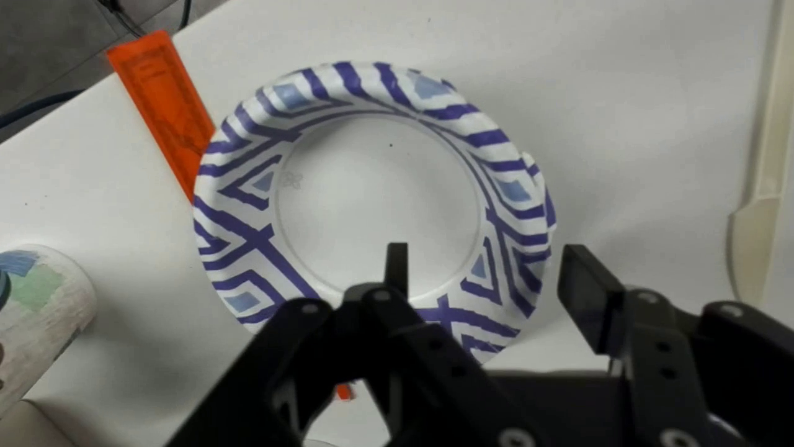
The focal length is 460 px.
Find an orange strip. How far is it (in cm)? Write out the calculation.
Position in the image: (164, 105)
Opposite edges: (148, 127), (200, 97)
Apparent size = sqrt((200 - 148)^2 + (127 - 97)^2) = 60 px
Real size: about 2.9 cm
Distance from the camera = focal length * real size / apparent size = 460 * 2.9 / 60 = 22.2 cm
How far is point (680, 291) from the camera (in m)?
0.226
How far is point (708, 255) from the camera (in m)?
0.215
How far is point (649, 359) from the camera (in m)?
0.091
